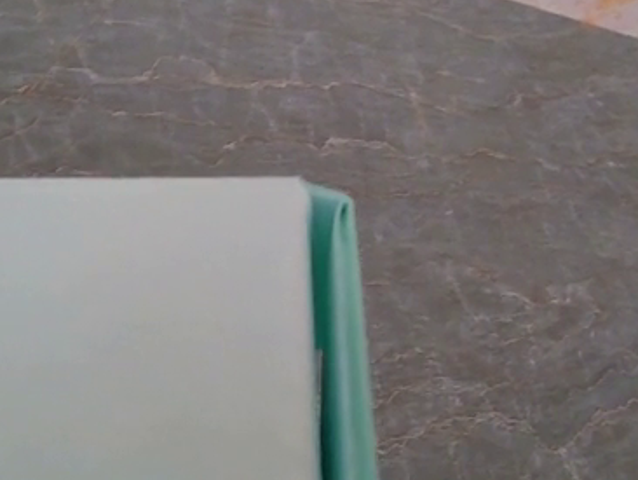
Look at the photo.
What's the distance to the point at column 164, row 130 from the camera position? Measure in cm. About 32.5 cm
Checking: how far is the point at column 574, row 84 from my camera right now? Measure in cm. About 42.7 cm
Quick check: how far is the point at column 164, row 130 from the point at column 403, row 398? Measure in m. About 0.166 m
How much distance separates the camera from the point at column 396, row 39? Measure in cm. About 40.4 cm
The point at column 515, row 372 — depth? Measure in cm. About 30.7 cm
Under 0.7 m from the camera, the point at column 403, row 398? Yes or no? Yes
